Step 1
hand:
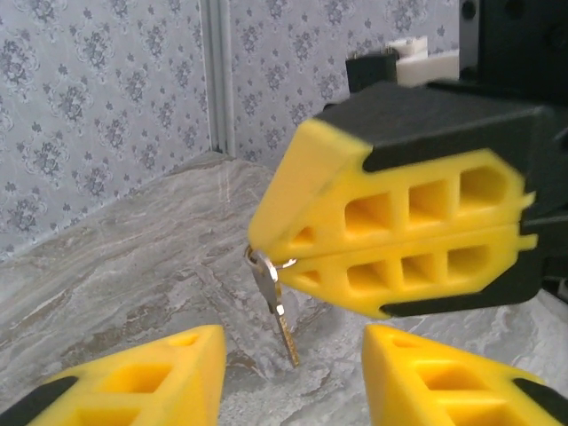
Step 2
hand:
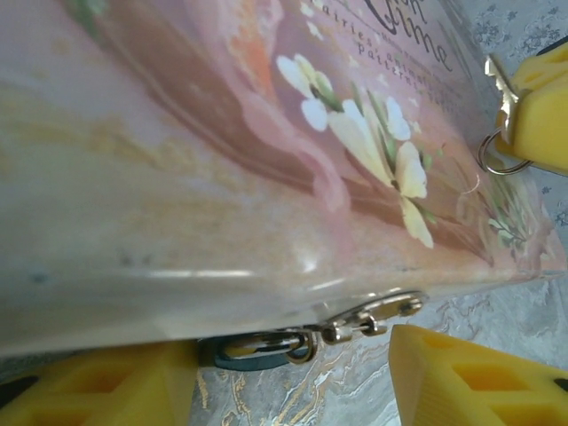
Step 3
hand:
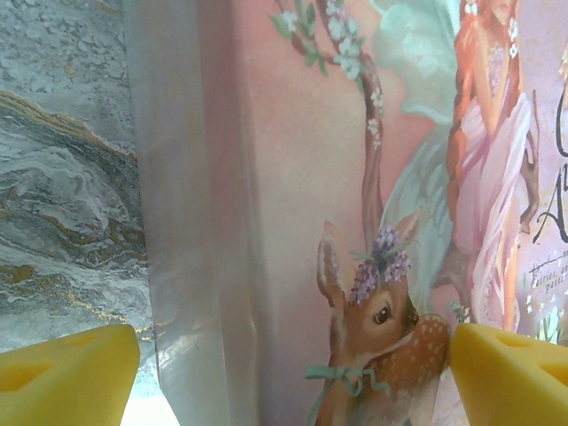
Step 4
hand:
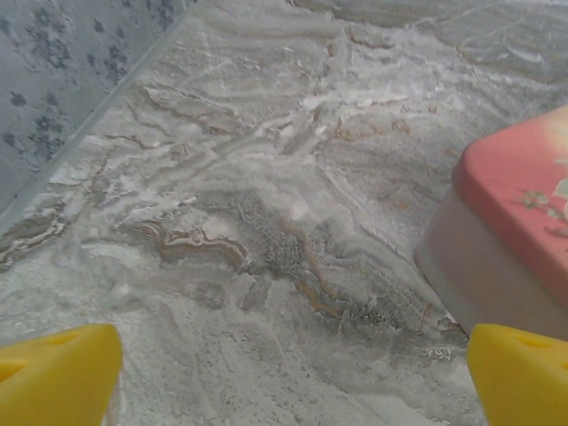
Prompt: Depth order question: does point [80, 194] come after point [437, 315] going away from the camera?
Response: yes

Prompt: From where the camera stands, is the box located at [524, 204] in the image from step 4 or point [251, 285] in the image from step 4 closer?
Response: the box located at [524, 204] in the image from step 4

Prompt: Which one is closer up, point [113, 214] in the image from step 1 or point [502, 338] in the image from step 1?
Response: point [502, 338] in the image from step 1

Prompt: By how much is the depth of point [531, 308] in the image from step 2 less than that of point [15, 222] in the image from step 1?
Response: 4.7 in

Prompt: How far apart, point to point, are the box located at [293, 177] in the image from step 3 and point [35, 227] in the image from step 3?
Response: 3.5 in

